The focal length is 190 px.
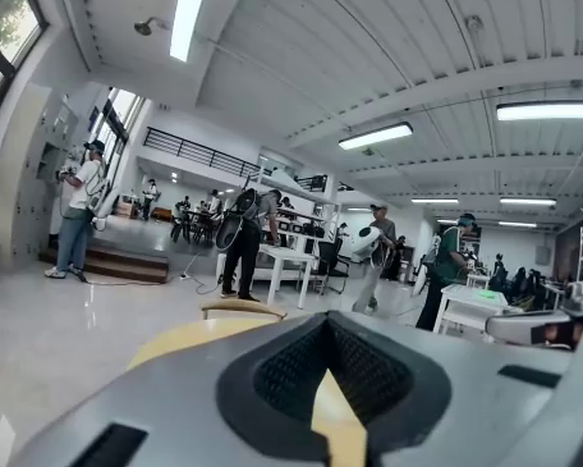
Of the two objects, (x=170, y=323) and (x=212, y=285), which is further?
(x=212, y=285)

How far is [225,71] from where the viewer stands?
82.39 inches

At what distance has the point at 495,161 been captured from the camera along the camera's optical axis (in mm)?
2049

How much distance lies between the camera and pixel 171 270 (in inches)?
120.76

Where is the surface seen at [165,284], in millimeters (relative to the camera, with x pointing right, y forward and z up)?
(-1743, 2474, -712)

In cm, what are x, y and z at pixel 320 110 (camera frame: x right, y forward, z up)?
(39.1, 257.8, 186.5)

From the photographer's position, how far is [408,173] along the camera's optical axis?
3652 mm

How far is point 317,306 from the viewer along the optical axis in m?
2.877

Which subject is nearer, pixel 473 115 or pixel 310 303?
pixel 473 115

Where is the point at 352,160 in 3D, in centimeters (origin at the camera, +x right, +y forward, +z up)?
(134.5, 401.6, 165.2)

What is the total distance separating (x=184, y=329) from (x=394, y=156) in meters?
4.083

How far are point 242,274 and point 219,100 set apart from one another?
9.393 feet

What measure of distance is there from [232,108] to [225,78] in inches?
31.27

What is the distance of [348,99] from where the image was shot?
2.150 m

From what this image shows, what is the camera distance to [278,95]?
2.448m

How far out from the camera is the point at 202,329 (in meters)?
0.556

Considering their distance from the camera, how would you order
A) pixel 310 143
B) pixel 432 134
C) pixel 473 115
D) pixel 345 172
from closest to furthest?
pixel 473 115
pixel 432 134
pixel 310 143
pixel 345 172

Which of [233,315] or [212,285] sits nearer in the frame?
[233,315]

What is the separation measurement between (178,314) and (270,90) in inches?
119.17

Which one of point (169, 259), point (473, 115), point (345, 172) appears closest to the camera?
point (473, 115)

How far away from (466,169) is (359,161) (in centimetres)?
223.4

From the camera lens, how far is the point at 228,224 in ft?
7.891

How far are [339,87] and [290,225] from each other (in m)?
2.464
